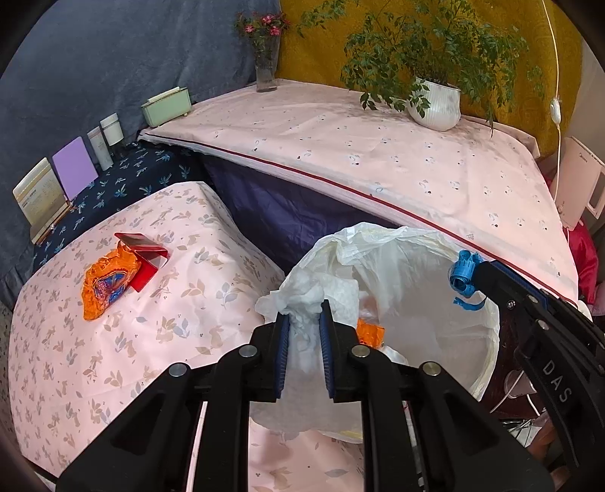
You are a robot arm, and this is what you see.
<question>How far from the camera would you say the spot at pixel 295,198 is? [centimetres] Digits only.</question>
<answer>65.3</answer>
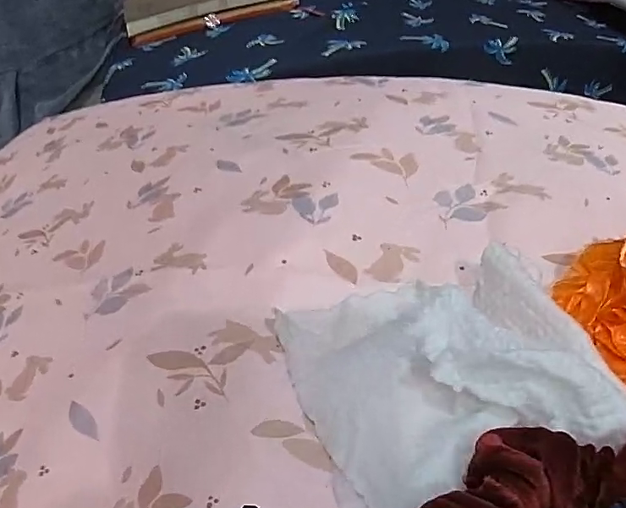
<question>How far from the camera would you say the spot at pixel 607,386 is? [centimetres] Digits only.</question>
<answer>12.9</answer>
